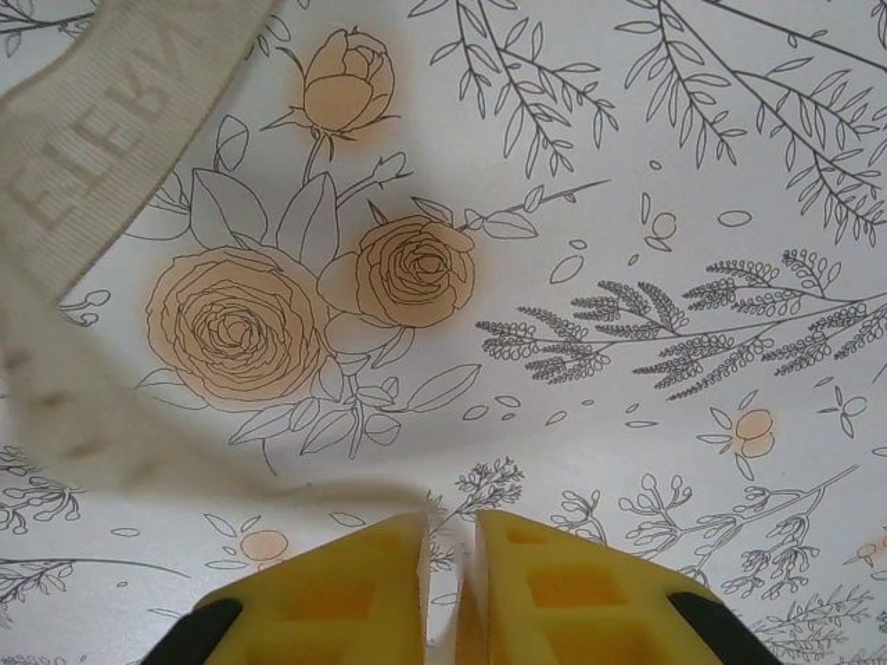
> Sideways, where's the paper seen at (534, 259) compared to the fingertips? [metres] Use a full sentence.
In the left-right direction, the paper seen at (534, 259) is displaced from the claw by 0.02 metres right.
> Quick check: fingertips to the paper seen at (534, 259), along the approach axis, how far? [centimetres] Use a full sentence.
Counting only the direction the gripper points, the paper seen at (534, 259) is ahead of the jaw tips by 5 centimetres.
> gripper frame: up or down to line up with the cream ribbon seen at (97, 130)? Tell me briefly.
The gripper should go up.
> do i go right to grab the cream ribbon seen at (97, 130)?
No.
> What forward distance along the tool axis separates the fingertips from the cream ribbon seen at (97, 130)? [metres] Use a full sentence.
In the pointing direction, the distance still to close between the jaws and the cream ribbon seen at (97, 130) is 0.04 metres.
